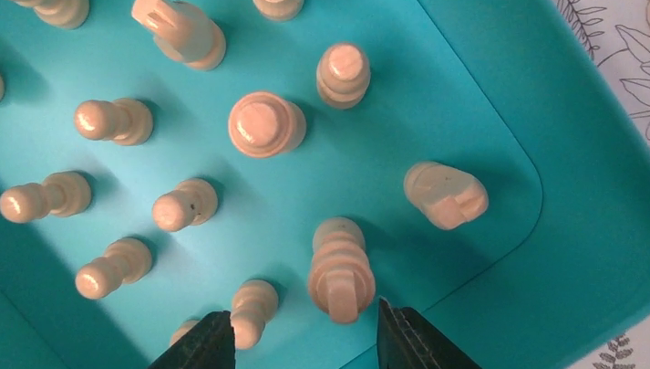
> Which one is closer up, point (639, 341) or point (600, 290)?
Point (600, 290).
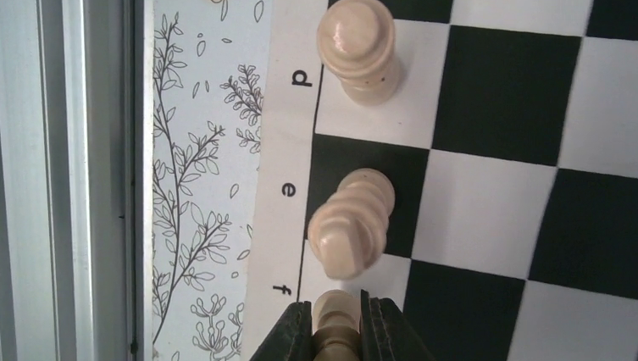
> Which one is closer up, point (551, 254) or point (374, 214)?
Point (374, 214).
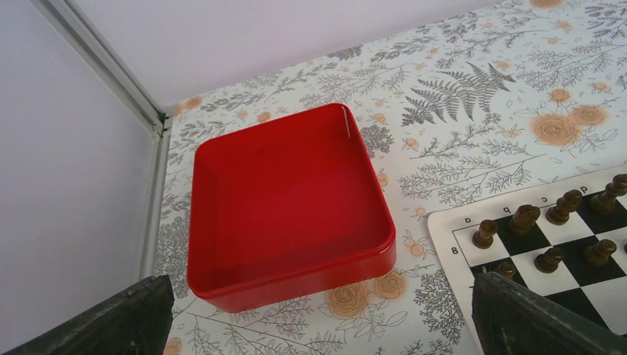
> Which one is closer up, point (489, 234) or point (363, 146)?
Point (489, 234).
